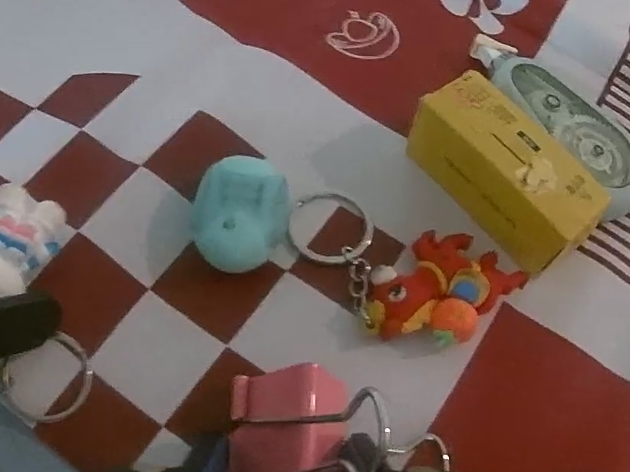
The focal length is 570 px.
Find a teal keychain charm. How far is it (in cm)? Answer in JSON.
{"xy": [239, 224], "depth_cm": 17.5}
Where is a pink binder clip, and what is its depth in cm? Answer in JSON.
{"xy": [282, 466], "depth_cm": 13.3}
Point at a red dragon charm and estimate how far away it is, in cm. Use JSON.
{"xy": [435, 301], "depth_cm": 18.1}
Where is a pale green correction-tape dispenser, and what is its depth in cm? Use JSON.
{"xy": [581, 128], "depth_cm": 20.7}
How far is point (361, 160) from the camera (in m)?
0.209
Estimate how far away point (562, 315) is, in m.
0.190
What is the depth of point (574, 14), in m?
0.231
